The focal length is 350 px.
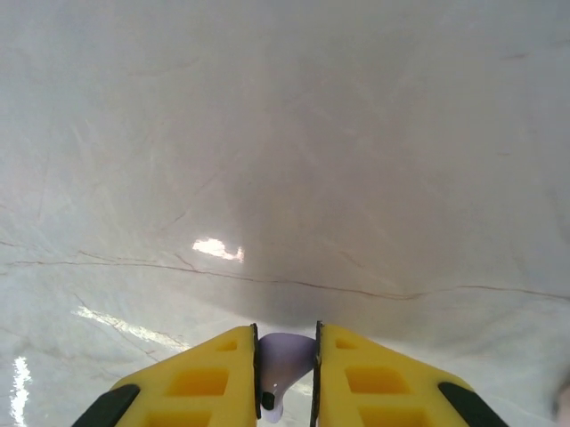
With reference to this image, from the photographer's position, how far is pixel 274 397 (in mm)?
84

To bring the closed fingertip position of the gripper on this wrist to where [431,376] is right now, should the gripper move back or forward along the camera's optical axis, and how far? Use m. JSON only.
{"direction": "back", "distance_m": 0.029}

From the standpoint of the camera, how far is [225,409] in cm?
5.6

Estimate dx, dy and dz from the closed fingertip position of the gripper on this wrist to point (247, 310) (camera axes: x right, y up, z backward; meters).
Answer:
(-0.011, 0.007, -0.009)

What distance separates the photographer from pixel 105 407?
0.057 m

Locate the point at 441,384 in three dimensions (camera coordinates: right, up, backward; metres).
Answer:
(0.028, -0.030, -0.061)

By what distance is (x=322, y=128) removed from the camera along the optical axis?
8.0cm

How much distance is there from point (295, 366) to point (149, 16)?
0.290ft

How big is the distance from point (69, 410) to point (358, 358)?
0.126 metres

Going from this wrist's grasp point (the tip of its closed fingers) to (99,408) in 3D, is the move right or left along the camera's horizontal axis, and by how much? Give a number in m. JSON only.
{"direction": "left", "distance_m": 0.031}

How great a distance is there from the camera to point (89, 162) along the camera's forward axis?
0.311 ft

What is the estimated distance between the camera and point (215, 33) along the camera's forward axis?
3.04 inches

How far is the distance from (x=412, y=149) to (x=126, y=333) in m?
0.104

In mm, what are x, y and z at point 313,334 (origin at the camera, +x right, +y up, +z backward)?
(9, -35, -101)

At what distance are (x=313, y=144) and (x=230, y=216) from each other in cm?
2.9

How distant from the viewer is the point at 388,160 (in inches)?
3.14

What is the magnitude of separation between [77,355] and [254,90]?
11.1 centimetres

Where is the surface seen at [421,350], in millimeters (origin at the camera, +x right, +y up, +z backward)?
(39, -37, -96)

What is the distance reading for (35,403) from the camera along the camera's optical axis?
13.8 cm

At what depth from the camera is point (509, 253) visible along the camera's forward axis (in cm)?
8.2

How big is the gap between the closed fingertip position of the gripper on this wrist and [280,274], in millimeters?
19

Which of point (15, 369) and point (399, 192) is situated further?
point (15, 369)

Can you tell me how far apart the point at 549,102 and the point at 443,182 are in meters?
0.025

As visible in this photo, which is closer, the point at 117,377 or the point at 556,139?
the point at 556,139

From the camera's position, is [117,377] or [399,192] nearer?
[399,192]
